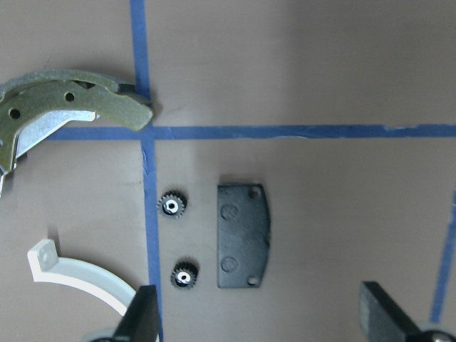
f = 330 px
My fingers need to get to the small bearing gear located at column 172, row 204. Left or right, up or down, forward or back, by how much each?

2.3 inches to the left, 0.8 inches up, 4.0 inches forward

